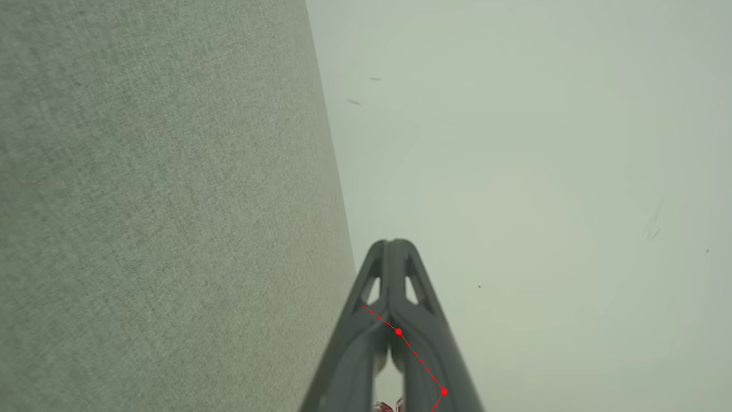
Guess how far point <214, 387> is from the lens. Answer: 22.3 cm
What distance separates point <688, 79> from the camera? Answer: 45.0 cm
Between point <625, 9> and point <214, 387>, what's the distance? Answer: 54.7 cm
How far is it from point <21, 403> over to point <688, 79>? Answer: 62.2 cm
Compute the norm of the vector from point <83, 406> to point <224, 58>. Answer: 19.7 cm
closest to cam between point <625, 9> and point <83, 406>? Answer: point <83, 406>
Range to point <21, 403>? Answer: 12.7 cm
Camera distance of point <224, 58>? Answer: 25.5 cm
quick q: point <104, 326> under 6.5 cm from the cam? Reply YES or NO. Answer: NO
